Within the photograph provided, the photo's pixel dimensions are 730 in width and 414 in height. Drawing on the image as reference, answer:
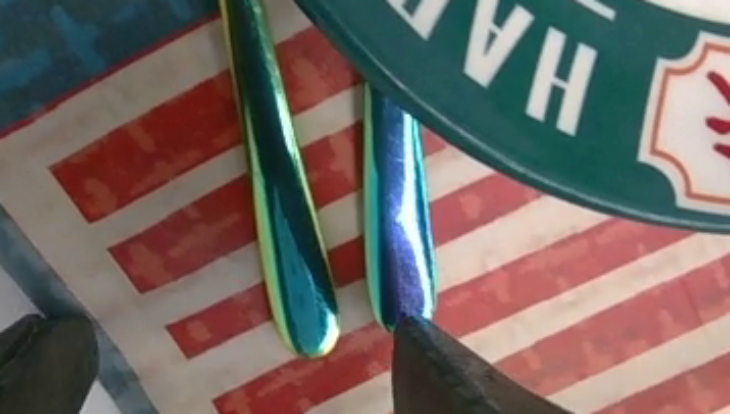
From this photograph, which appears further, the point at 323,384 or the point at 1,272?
the point at 323,384

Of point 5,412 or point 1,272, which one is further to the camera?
point 1,272

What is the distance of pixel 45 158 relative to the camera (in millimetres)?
128

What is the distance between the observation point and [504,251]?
0.158m

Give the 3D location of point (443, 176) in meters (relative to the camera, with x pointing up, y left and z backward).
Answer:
(0.005, -0.012, -0.147)

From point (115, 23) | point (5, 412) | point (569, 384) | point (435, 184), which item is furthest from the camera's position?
point (569, 384)

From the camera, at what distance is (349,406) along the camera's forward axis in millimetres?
164

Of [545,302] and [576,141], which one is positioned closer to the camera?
[576,141]

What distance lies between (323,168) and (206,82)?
0.024 meters

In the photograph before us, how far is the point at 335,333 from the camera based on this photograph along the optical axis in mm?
156

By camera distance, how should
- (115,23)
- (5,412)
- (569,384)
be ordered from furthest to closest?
1. (569,384)
2. (115,23)
3. (5,412)

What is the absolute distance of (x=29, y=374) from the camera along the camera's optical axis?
0.112m

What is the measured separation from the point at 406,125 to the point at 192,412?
0.217 feet

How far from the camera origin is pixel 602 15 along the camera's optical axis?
12.4 centimetres

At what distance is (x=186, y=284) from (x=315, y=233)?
2.3 cm

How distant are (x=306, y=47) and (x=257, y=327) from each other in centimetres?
5.1

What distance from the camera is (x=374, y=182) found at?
142 mm

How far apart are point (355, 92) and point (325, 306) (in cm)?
3.8

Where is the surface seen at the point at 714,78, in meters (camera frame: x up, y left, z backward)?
(0.018, -0.048, -0.131)

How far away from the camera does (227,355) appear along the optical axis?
0.155 meters

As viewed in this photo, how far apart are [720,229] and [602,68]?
0.096 ft

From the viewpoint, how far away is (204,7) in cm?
12.3

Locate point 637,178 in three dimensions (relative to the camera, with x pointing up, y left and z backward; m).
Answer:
(0.004, -0.036, -0.126)
